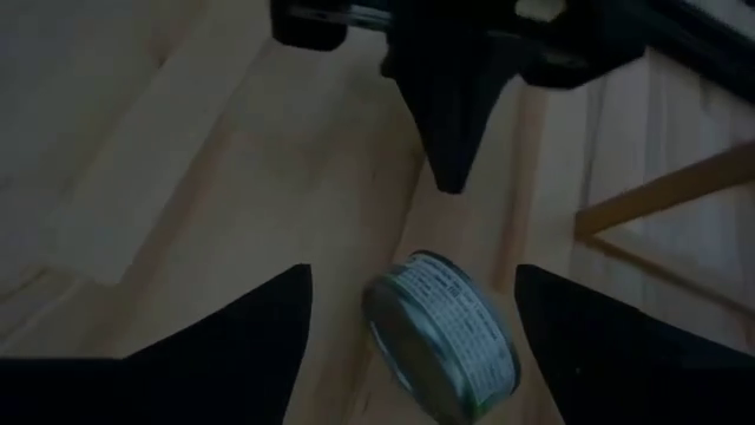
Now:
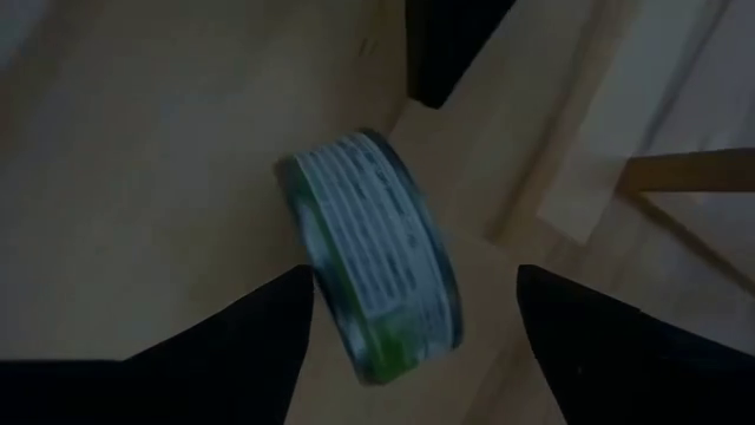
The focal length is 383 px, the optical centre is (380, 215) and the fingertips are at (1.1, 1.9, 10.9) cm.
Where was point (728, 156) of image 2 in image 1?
[649, 186]
